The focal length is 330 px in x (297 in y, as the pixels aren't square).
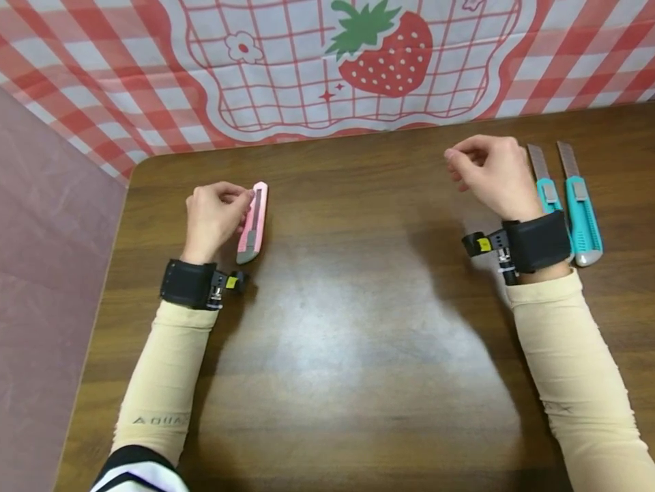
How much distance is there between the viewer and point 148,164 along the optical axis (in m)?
0.616

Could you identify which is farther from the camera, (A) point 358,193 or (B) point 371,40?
(A) point 358,193

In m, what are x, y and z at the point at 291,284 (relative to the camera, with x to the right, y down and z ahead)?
(-0.053, 0.063, 0.486)

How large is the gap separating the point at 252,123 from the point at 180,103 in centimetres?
11.2

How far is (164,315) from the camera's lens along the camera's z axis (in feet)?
1.244

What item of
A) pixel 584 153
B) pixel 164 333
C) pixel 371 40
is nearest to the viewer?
pixel 164 333

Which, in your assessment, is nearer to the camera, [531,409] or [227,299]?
[531,409]

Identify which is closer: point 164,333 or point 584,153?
point 164,333

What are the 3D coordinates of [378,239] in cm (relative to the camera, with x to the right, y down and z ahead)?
(7.7, -1.1, 49.8)

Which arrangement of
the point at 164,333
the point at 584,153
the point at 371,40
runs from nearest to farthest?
the point at 164,333, the point at 371,40, the point at 584,153

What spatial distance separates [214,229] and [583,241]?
494 mm

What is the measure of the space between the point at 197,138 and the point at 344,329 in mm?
440

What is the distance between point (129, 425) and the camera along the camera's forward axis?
347mm

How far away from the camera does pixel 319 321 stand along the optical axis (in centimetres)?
46.0

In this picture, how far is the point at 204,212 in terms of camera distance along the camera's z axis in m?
0.409

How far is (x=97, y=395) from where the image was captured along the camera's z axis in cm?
43.5

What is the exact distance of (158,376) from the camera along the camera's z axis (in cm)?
36.2

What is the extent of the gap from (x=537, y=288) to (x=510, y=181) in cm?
12.1

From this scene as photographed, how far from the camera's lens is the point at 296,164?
58.4 centimetres

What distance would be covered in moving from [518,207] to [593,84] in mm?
384

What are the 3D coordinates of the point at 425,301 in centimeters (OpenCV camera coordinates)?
(13.5, 8.4, 45.3)

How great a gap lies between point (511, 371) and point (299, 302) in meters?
0.287

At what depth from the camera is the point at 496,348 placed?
414 mm
